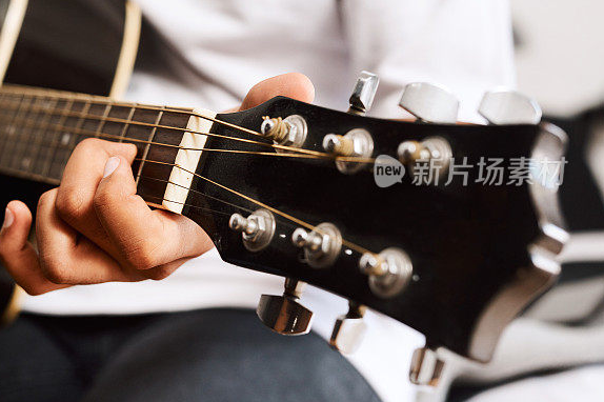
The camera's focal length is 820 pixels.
camera to the tuning peg seen at (509, 107) distance pls
Report lengths in mm. Tell me briefly.
Answer:
It's roughly 310 mm from the lens.
I want to know how far the guitar headstock seen at (388, 213) is from the tuning peg seen at (509, 107). Report lengths in mm. Tell me briefly.
Answer:
Around 63 mm, point to point.
